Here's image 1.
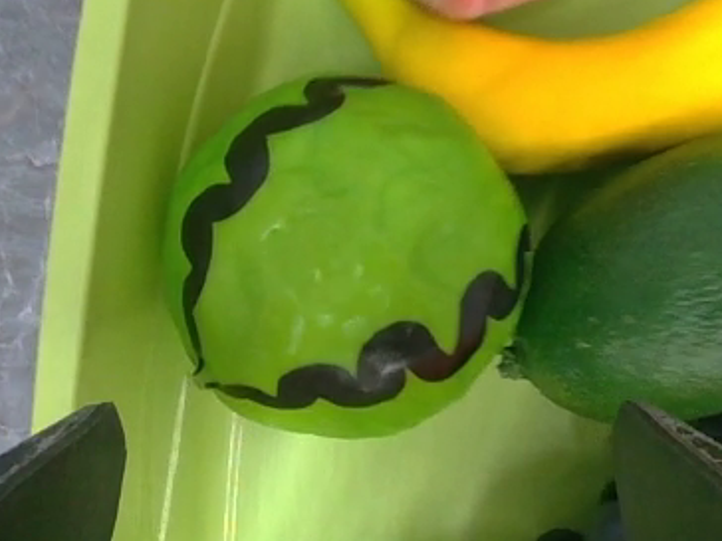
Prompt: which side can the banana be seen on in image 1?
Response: right

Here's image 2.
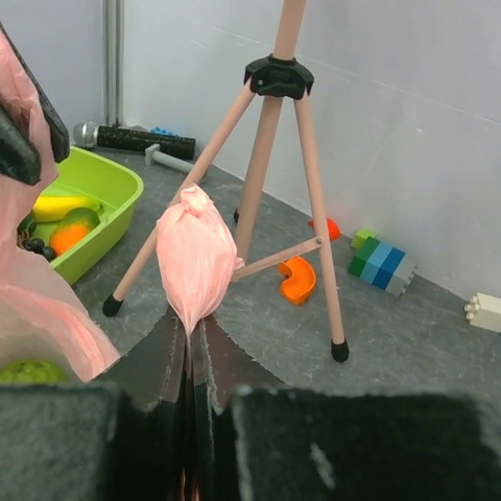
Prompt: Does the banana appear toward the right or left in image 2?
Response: left

